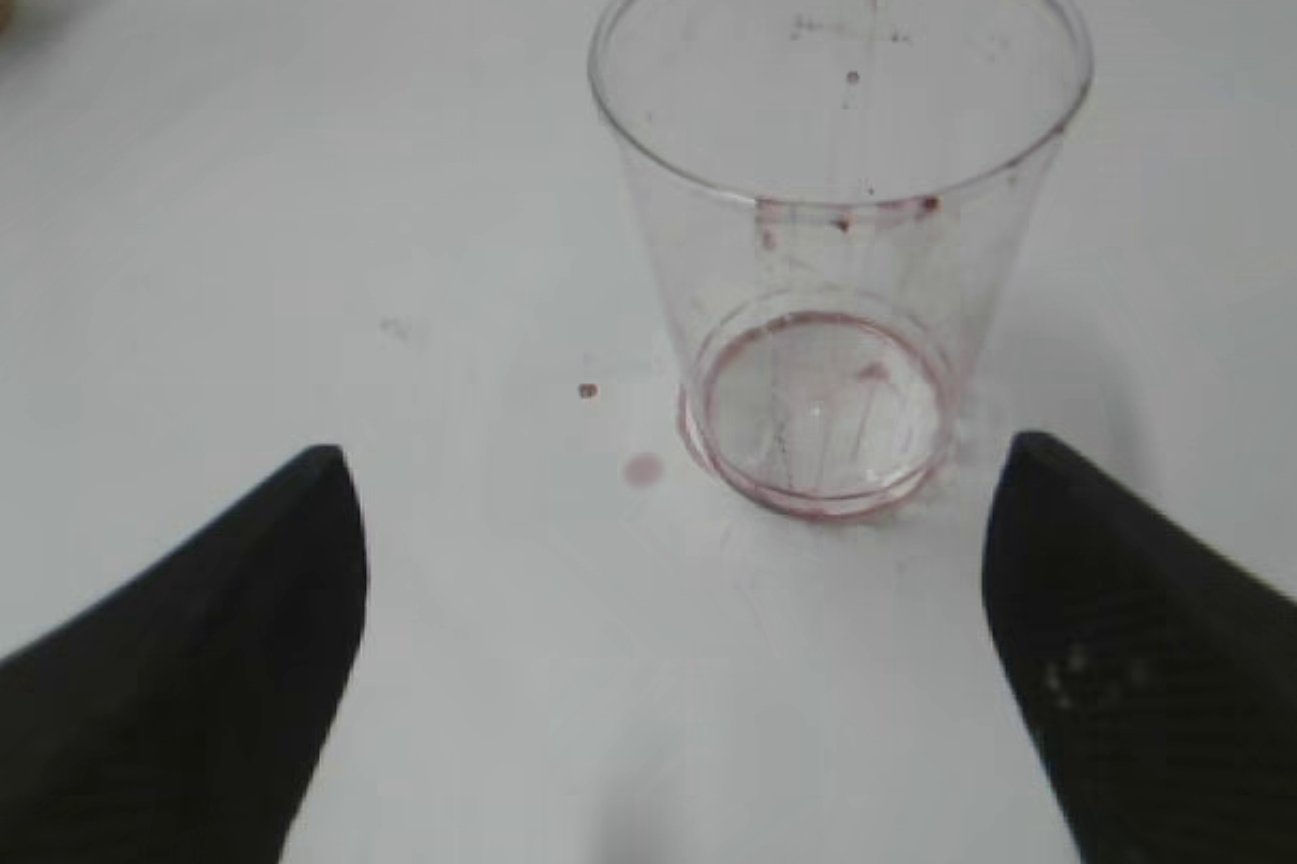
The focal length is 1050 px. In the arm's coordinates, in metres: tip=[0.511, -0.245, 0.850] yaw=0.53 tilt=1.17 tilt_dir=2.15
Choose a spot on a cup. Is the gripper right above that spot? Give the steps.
Cup: at (841, 97)
Going straight down, the gripper lands at: (722, 759)
Gap right in the picture ≈ 0.031 m
Gap up in the picture ≈ 0.102 m
Picture right, in the arm's axes = (cos(yaw), sin(yaw)) = (cos(0.53), sin(0.53)) = (0.863, 0.506)
Picture up, in the arm's axes = (-sin(yaw), cos(yaw)) = (-0.506, 0.863)
Move = gap right * picture right + gap up * picture up = 0.031 * (0.863, 0.506) + 0.102 * (-0.506, 0.863) = (-0.025, 0.104) m
Goal = tip + move = (0.511, -0.245) + (-0.025, 0.104) = (0.486, -0.141) m
Length of the move = sqrt((-0.025)^2 + 0.104^2) = 0.107 m
Lined up (within 0.02 m)? 0.107 >= 0.02, so no
